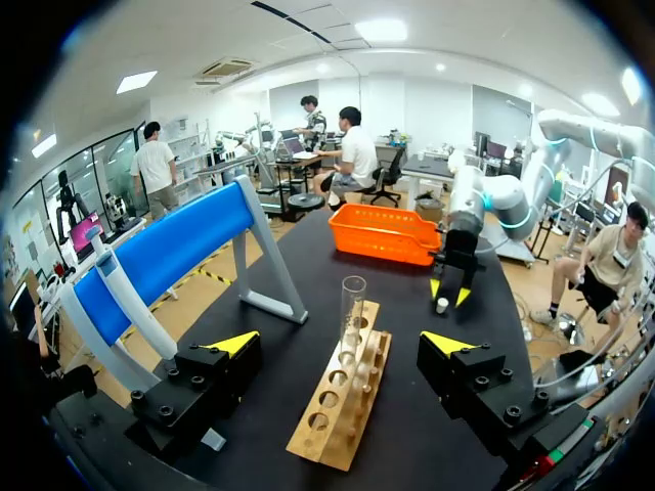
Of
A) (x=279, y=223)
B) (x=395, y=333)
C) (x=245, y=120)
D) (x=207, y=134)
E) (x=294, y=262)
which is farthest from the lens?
(x=245, y=120)

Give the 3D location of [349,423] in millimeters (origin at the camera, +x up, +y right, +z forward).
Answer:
(-217, 15, 218)

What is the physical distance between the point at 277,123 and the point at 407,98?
359.4 cm

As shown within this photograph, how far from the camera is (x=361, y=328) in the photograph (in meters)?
0.29

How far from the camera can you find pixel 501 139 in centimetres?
348.9

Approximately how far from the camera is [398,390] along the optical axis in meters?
0.28

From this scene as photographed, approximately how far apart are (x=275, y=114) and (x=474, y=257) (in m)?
6.52

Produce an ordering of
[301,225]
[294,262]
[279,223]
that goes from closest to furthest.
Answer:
[294,262]
[301,225]
[279,223]

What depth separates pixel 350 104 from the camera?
4.39 metres

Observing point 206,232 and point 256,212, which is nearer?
point 206,232

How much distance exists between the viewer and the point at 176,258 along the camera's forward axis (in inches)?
7.55

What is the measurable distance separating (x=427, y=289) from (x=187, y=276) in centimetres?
209.4

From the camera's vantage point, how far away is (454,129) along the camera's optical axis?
381.0cm

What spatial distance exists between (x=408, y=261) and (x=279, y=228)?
2.14 m

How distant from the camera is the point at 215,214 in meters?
0.24

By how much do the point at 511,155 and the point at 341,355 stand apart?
232.95 inches

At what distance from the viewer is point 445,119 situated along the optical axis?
3.75 meters

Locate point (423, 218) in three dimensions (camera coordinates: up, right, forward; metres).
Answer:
(0.403, 0.926, 2.204)

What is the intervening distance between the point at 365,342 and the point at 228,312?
31.0 centimetres

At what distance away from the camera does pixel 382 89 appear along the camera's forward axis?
150.05 inches

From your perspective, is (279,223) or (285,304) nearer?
(285,304)

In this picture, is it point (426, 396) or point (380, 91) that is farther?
point (380, 91)

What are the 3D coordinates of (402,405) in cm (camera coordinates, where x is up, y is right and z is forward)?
(-22.1, 9.6, 25.4)
